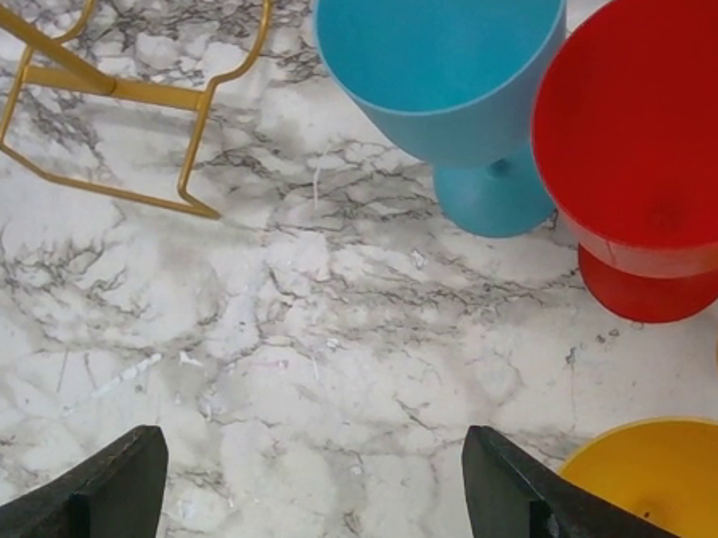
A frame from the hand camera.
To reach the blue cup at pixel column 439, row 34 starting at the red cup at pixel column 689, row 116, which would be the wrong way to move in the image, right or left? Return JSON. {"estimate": "right"}
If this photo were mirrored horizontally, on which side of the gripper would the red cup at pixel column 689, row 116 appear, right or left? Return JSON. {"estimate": "left"}
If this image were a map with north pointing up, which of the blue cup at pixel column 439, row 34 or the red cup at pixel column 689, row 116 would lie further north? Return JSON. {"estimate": "the blue cup"}
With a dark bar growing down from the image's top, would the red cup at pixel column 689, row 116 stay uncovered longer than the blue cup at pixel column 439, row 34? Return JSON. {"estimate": "yes"}
